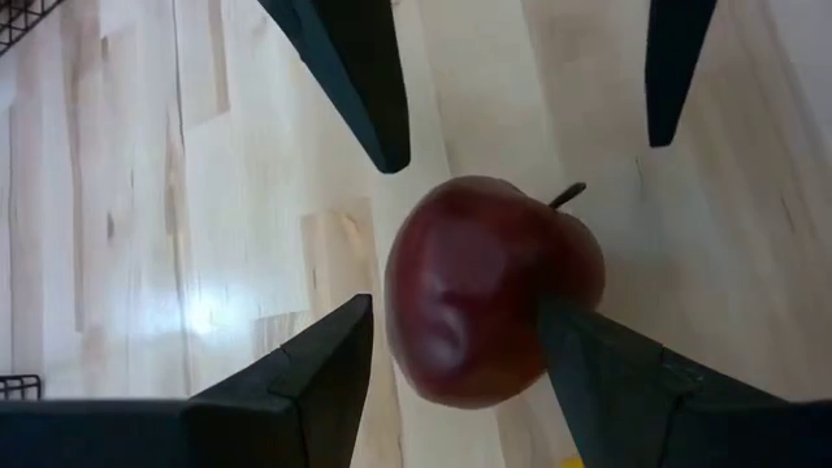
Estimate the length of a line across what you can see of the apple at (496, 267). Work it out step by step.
Physical size: about 6.9 cm
Edge pixels: (408, 380), (546, 204)
Size in pixels = sqrt((546 - 408)^2 + (380 - 204)^2) = 224 px
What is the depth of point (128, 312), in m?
0.281
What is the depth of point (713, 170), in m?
0.146
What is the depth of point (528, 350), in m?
0.118
